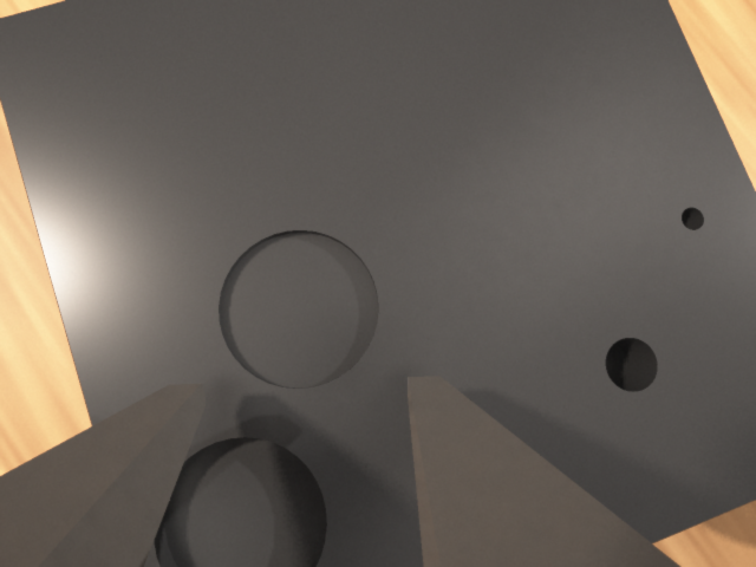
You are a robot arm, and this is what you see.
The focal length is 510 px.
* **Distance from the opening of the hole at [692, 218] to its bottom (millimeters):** 7
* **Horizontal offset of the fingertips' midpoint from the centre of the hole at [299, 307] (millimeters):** 22
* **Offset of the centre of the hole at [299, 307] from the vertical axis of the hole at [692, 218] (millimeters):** 124
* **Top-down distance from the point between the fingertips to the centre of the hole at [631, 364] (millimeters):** 94
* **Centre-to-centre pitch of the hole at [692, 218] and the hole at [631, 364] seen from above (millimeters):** 50
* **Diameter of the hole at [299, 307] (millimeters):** 46
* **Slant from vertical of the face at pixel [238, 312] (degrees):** 90
